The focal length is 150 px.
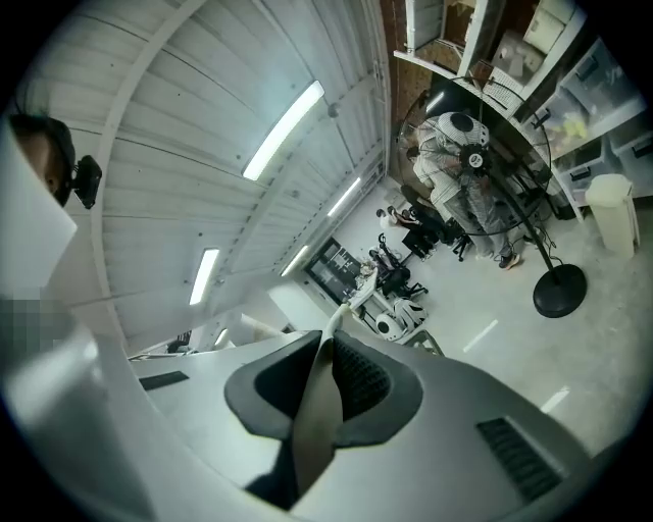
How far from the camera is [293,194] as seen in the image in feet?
9.578

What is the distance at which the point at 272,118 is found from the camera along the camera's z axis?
1.413 m

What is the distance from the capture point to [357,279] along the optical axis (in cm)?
367.9

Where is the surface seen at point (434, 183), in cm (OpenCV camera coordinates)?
(126.9, -88.1, 150.6)

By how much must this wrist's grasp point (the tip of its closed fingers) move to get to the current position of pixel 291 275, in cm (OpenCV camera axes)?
(-128.3, 61.7, 539.0)

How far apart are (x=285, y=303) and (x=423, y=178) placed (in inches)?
171.89

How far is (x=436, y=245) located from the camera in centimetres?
370.3

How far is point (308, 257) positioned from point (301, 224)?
55.52 inches

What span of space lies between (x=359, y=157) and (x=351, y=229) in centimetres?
228.5

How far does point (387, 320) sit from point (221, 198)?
283.0 cm

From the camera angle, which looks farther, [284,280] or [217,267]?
[284,280]

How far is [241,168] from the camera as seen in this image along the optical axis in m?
1.672

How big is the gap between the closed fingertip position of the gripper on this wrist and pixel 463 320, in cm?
187.8

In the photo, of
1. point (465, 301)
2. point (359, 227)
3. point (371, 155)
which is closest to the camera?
point (465, 301)

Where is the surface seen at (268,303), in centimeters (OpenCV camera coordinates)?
(-167.0, 132.7, 419.6)

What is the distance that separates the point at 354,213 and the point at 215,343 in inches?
263.37

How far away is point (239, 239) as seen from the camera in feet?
8.521

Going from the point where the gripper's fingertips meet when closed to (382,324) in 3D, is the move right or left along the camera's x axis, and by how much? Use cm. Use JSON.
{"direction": "right", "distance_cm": 80.4}

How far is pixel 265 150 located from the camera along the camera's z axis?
4.383 feet

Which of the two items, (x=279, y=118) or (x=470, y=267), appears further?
(x=470, y=267)

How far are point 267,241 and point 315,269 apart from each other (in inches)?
86.29

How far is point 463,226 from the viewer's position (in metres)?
1.527

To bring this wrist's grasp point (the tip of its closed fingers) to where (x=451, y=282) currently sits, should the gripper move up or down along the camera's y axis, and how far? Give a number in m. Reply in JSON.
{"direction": "down", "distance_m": 0.323}

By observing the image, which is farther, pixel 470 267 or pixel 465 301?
pixel 470 267

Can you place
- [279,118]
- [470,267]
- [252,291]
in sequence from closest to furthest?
[279,118] → [470,267] → [252,291]

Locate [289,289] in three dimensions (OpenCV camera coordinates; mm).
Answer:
(-1264, 1068, 5053)

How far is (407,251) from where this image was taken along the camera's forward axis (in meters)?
4.681
